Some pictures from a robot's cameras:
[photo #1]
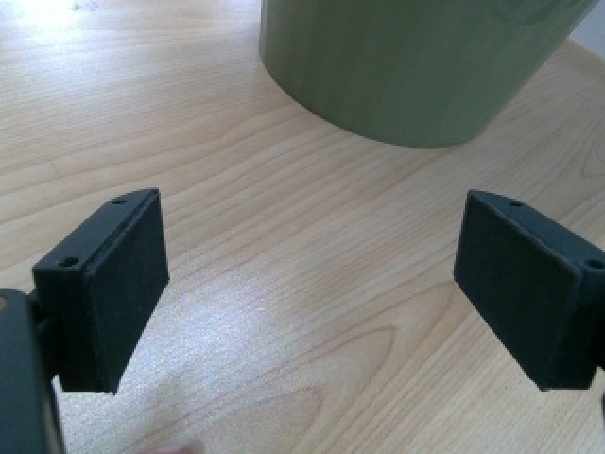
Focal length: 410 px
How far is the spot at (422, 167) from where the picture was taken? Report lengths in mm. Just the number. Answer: 226
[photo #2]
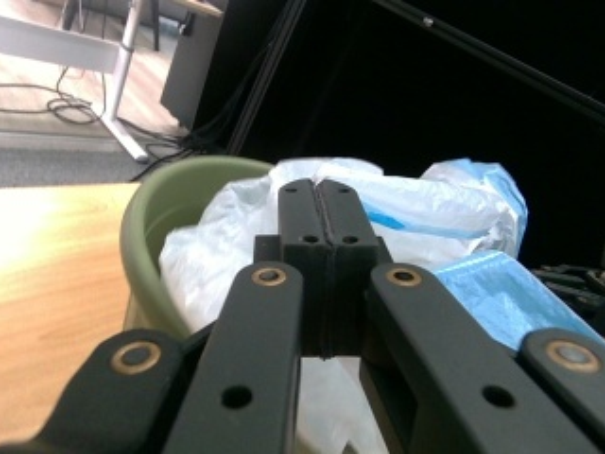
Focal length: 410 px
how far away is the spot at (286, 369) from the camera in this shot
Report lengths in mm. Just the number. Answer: 54
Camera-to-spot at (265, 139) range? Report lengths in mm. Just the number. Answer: 1740
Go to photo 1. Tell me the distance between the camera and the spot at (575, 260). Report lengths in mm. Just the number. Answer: 75
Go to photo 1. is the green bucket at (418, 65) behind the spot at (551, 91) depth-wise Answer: No.
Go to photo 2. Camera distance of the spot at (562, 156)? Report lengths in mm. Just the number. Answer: 1086
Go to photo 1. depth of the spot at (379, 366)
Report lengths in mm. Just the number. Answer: 151
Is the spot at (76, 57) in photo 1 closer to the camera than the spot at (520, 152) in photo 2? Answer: Yes.
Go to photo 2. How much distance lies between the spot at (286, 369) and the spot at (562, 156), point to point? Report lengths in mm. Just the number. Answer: 1252
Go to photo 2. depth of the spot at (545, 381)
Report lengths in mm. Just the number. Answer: 56
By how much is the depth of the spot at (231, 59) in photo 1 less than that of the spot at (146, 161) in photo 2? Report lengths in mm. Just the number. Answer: 1634
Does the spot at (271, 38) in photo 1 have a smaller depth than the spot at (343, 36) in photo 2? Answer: Yes.
